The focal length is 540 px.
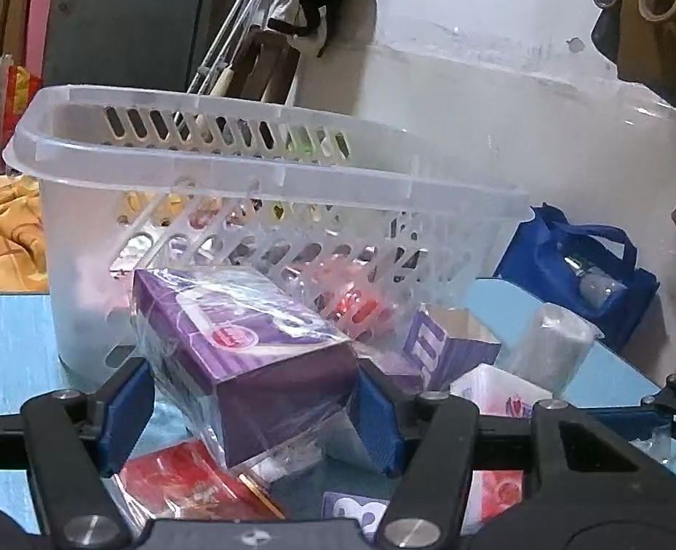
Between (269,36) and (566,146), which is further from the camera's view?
(269,36)

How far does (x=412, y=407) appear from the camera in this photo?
112 millimetres

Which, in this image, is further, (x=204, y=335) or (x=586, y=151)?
(x=586, y=151)

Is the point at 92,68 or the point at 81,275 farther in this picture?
the point at 92,68

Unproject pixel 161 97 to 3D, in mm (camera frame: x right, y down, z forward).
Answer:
(-121, -124, 349)

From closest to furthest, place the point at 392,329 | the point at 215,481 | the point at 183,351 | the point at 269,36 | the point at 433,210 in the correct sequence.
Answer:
the point at 183,351, the point at 215,481, the point at 433,210, the point at 392,329, the point at 269,36

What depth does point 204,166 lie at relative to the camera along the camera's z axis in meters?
0.205

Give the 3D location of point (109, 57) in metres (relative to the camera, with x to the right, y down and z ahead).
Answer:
(-1.073, -1.049, 2.286)

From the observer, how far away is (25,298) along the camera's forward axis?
0.992 ft

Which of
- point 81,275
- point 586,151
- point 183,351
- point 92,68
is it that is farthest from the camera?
point 92,68

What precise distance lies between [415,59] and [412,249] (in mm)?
1022

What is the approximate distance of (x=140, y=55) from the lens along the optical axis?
236.7 centimetres

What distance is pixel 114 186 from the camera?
19.2 cm

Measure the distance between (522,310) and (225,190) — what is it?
0.349 m

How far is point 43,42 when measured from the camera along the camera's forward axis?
82.15 inches

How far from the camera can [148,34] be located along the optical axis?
234.4 cm

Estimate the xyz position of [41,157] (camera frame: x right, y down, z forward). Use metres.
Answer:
(-0.113, -0.045, 0.183)

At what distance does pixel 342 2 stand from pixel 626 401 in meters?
1.354

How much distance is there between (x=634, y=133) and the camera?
0.749 m

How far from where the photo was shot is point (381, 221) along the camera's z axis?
0.265 meters

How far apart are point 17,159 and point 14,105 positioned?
235.8 cm

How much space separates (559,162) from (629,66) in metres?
0.327

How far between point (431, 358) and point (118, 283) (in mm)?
168
